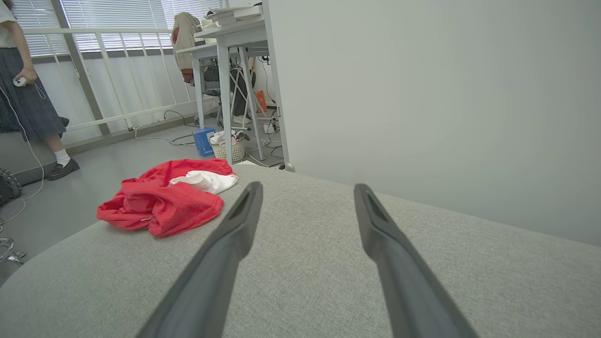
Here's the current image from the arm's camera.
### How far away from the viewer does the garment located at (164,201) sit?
The camera is 13.4 inches from the garment located at (164,201).

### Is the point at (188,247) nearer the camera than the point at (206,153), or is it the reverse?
Closer: the point at (188,247)

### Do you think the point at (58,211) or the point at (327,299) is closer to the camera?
I'd say the point at (327,299).

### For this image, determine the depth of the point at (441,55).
It's roughly 17.6 inches from the lens.

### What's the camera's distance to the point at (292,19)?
Roughly 25.0 inches.

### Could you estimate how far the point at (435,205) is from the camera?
22.3 inches or so.

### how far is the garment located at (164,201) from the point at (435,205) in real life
Around 22.9 inches.

